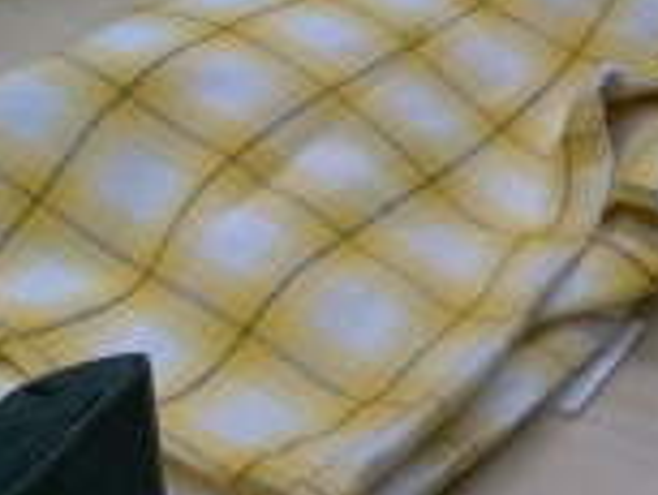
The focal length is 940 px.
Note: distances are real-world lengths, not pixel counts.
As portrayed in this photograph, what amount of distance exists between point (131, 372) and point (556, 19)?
0.182 metres

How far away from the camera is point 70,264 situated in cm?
20.2

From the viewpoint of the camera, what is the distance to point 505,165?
0.221 m

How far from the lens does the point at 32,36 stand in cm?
36.8

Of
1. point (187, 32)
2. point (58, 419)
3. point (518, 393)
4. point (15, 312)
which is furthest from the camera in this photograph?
point (187, 32)

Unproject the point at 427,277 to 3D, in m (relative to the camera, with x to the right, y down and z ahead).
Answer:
(0.020, 0.006, 0.187)

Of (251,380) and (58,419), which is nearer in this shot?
(58,419)

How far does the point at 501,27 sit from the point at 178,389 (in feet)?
0.424

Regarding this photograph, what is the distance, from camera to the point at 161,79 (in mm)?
213

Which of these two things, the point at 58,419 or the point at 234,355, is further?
the point at 234,355

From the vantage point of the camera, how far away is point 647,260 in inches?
7.00

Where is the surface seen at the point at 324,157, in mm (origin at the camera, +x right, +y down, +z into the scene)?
(0, -19, 204)

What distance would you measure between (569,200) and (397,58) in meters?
0.056

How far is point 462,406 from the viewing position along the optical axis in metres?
0.163

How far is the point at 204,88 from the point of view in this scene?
21.2 cm

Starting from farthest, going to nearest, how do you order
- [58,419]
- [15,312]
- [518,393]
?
[15,312] > [518,393] > [58,419]

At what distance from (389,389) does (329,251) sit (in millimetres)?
35

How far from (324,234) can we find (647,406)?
7.2 centimetres

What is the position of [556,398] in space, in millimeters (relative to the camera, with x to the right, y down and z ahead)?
(44, 29, 176)

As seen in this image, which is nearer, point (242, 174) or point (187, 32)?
point (242, 174)

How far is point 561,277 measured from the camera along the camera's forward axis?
181 mm

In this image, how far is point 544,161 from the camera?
221 millimetres

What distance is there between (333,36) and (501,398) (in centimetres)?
10.3
